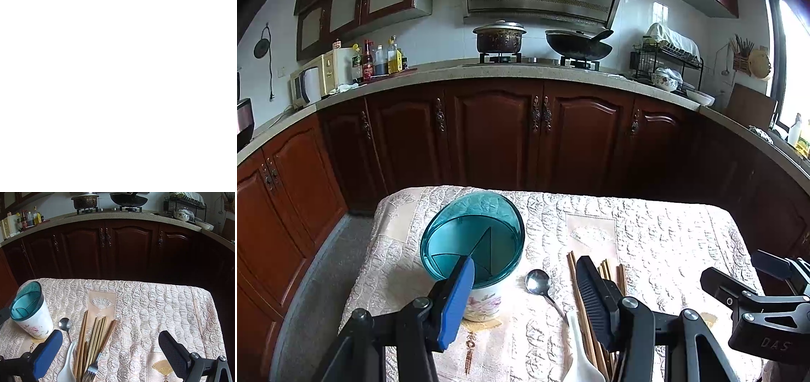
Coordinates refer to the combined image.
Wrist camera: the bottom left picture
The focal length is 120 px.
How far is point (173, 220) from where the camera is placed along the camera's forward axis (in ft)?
2.27

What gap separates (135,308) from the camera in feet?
1.22

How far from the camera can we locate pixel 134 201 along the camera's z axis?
2.532 ft

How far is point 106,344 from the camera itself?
28.4cm

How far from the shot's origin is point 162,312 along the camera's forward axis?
1.173ft

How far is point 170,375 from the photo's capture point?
202 mm

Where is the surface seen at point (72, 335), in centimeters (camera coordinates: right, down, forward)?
(-13.2, 14.2, 30.0)

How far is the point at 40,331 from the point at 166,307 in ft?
1.32

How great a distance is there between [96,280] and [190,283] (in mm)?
1025

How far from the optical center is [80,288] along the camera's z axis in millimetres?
404

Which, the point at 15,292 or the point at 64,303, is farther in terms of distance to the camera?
the point at 15,292

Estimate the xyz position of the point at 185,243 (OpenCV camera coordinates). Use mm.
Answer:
(576, -377, 812)

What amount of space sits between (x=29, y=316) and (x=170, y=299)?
43.0cm

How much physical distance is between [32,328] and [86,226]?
78.7cm

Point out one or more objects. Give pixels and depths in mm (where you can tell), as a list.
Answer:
- quilted cream cloth [154,311]: 362 mm
- teal divided insert [30,313]
- metal spoon [65,326]: 310 mm
- metal fork [91,371]: 214 mm
- white ceramic spoon [67,369]: 215 mm
- single chopstick [198,316]: 323 mm

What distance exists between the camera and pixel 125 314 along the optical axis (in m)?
0.36

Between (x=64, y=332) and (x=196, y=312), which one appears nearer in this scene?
(x=64, y=332)

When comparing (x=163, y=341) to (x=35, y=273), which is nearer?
(x=163, y=341)
